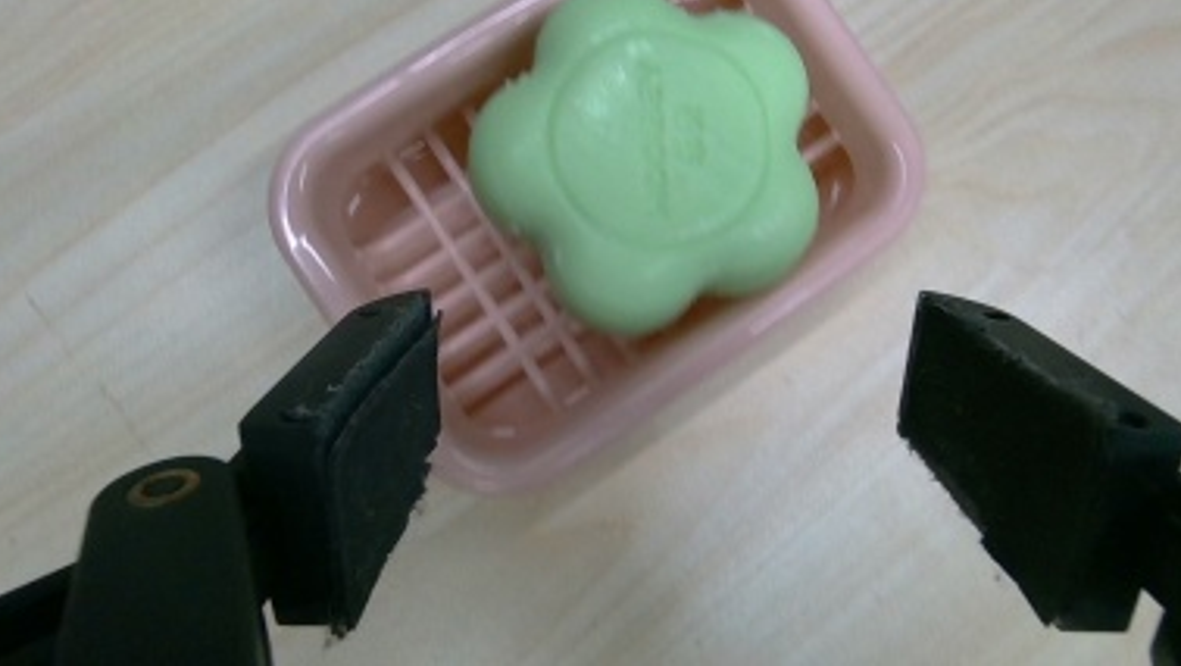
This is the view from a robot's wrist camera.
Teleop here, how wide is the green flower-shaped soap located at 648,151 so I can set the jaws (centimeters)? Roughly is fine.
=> Probably around 6 cm.
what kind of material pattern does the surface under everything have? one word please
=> woodgrain
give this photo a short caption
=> green soap in a pink dish
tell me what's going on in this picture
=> a green flower-shaped soap is sitting in a pink soap dish on a pale wooden surface. two black gripper fingers reach in from the left and right, open and not holding anything.
